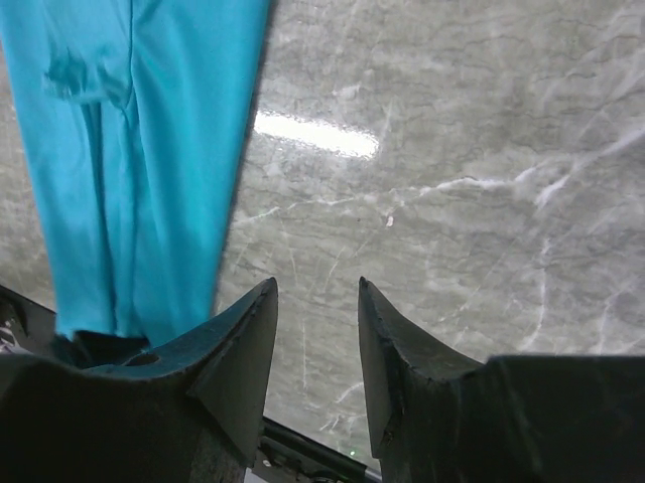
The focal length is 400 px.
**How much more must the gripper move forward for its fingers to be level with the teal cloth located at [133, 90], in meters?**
0.183 m

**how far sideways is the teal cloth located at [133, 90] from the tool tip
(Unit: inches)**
Left 5.5 in

